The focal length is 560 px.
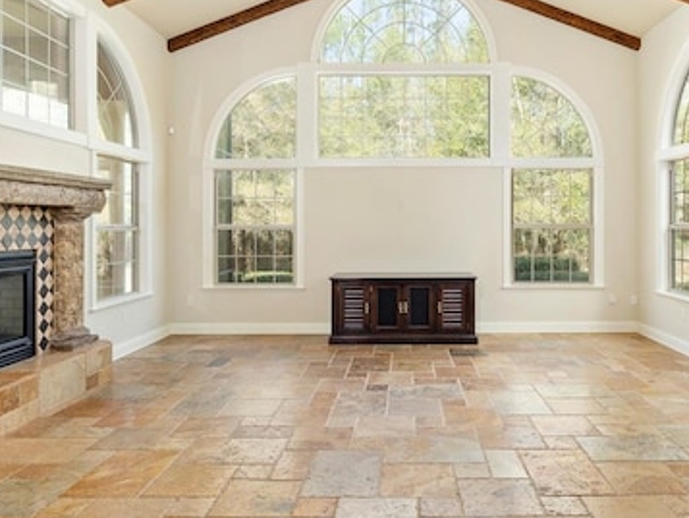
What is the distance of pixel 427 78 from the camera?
6898 millimetres

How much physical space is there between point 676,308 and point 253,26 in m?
5.95

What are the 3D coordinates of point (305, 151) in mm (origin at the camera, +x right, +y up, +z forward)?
(-447, 1339, 6988)

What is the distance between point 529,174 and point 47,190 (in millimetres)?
5158

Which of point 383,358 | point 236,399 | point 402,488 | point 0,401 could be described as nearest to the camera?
point 402,488

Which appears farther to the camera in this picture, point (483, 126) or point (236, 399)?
point (483, 126)

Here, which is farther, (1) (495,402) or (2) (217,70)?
(2) (217,70)

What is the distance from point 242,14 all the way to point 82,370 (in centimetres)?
446

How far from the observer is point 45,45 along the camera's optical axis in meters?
5.03

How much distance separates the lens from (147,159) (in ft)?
21.7

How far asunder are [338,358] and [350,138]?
278 cm

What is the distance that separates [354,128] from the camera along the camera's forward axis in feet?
23.0

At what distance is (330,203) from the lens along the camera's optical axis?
23.0 feet

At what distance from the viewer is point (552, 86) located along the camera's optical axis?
6745 mm

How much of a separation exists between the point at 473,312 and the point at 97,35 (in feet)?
15.7

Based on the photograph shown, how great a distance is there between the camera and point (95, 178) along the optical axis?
5.15 metres

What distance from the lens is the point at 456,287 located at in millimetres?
6346

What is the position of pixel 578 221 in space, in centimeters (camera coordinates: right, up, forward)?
(297, 48, 685)

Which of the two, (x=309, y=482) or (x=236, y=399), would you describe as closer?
(x=309, y=482)

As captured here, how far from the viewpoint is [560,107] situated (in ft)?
22.2

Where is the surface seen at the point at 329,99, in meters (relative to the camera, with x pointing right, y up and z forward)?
(-0.17, 2.01, 7.02)

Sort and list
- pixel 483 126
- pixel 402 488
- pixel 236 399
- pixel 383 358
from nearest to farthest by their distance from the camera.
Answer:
pixel 402 488
pixel 236 399
pixel 383 358
pixel 483 126

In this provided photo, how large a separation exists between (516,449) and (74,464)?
2537mm
